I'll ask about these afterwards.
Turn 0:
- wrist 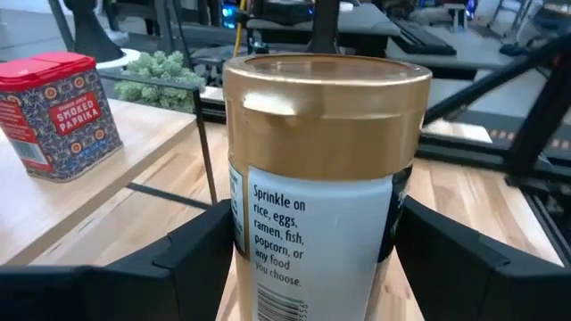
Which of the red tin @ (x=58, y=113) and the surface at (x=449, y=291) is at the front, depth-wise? The surface at (x=449, y=291)
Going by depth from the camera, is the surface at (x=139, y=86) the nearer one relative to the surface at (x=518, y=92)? Yes
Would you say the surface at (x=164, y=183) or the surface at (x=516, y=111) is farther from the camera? The surface at (x=516, y=111)
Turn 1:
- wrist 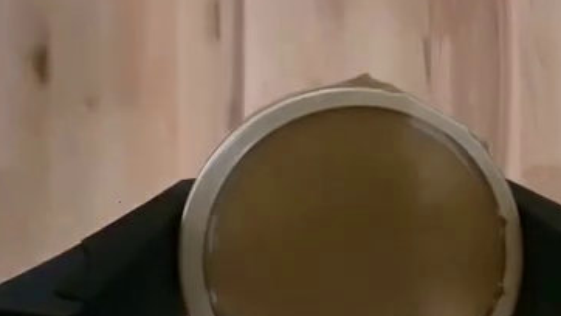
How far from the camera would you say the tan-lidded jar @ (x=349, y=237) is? 8.6 centimetres
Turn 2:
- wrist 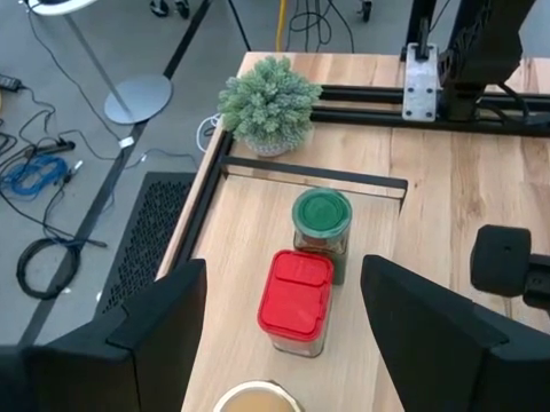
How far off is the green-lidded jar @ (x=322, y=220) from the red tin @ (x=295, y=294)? 5.9 centimetres
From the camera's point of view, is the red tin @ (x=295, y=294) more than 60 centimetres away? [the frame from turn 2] No
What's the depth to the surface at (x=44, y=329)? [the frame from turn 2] 140.3 centimetres
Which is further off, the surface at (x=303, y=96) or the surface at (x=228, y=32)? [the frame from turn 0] The surface at (x=228, y=32)
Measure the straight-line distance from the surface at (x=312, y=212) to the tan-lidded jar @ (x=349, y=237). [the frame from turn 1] 0.8 centimetres
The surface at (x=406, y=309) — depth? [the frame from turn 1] 8.6 centimetres
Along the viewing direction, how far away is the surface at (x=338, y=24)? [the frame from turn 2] 212.3 centimetres
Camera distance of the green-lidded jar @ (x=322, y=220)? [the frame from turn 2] 27.7 centimetres
